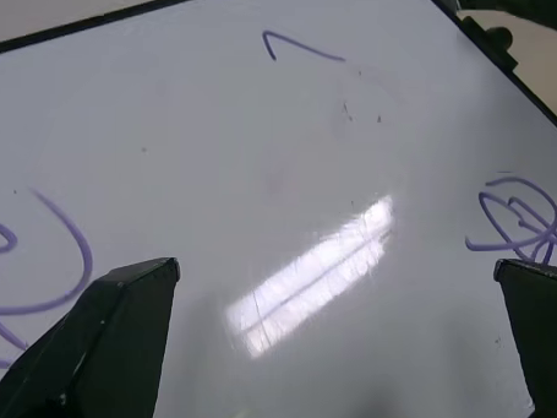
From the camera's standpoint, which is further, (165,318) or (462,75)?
(462,75)

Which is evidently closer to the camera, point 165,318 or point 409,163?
point 165,318

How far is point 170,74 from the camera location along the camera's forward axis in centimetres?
18.1

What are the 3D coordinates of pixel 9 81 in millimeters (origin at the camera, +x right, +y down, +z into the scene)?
(-89, -42, 163)

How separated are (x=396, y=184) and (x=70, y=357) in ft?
0.460

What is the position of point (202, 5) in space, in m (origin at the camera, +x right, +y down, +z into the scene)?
(-0.031, -0.084, 0.203)

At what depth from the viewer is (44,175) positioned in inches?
5.90

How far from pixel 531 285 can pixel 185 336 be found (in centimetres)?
9.1

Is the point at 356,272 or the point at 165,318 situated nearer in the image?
the point at 165,318

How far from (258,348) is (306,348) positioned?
0.014 m

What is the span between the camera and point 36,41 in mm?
176

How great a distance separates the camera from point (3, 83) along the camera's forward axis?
0.533 feet

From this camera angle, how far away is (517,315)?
9.4 centimetres

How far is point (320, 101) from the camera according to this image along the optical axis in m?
0.192

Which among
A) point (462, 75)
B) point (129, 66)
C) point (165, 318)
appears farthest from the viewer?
point (462, 75)

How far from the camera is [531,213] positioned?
191 mm

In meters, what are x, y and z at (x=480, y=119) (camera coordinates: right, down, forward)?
(0.090, -0.040, 0.211)

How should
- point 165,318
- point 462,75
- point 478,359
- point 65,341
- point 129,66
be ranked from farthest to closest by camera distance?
point 462,75
point 129,66
point 478,359
point 165,318
point 65,341

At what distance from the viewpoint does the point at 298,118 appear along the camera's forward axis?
0.185 metres

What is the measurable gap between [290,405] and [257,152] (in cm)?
8.6

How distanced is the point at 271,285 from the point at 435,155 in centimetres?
9.2

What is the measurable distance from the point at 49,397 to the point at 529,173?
202 mm

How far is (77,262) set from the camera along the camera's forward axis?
0.139m
